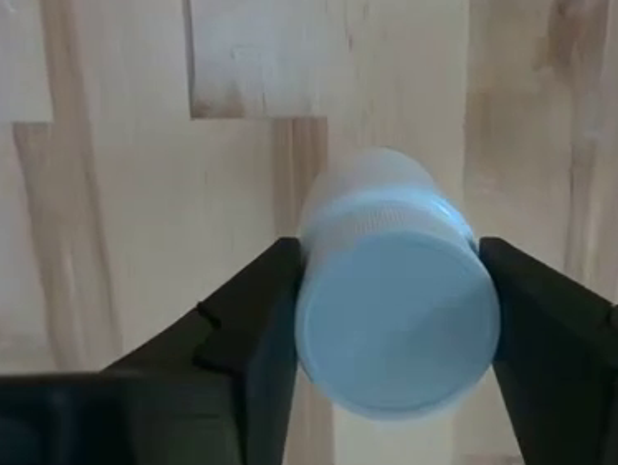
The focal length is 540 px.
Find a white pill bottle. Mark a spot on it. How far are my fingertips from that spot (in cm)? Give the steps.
Where the fingertips would meet: at (402, 270), depth: about 10.9 cm
White pill bottle: at (395, 302), depth: about 9.2 cm
Ahead = object depth - fingertip depth = 9.2 - 10.9 = -1.7 cm
Right of the fingertips: about -0.3 cm
Down from the fingertips: about 0.2 cm
Distance = sqrt(ahead^2 + right^2 + down^2) = sqrt((-1.7)^2 + (-0.3)^2 + 0.2^2) = 1.7 cm
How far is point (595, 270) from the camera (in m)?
0.190
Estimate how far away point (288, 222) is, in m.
0.181
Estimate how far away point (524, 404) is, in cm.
8.3
